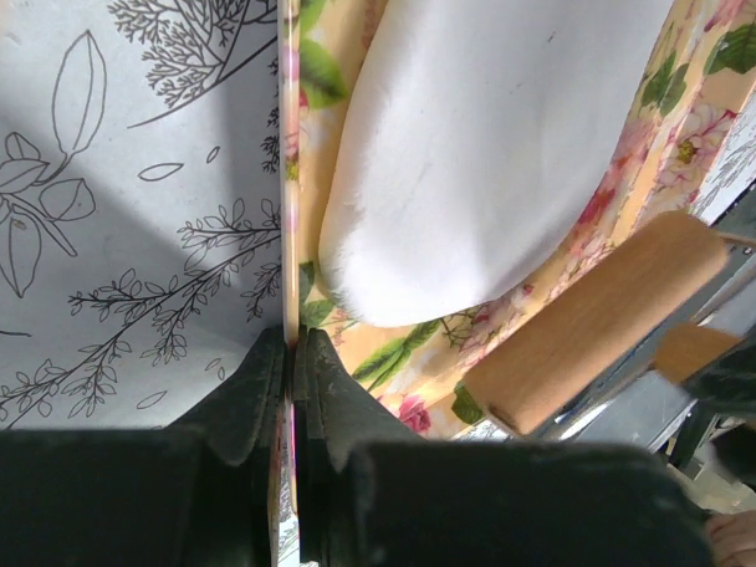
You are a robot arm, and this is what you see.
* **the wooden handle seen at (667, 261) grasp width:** 1.1 inches
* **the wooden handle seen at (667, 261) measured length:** 4.1 inches
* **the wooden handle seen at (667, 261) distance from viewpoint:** 7.5 inches
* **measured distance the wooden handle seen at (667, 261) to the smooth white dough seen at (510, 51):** 4.7 inches
